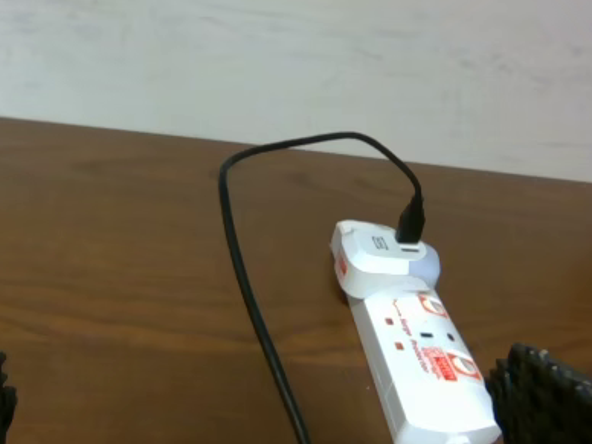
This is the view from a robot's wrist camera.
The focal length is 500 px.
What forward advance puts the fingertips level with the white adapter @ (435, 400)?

14.3 centimeters.

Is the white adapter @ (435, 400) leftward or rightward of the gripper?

Right.

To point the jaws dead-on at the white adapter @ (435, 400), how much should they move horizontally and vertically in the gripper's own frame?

Right: 11.2 centimeters / down: 14.4 centimeters.

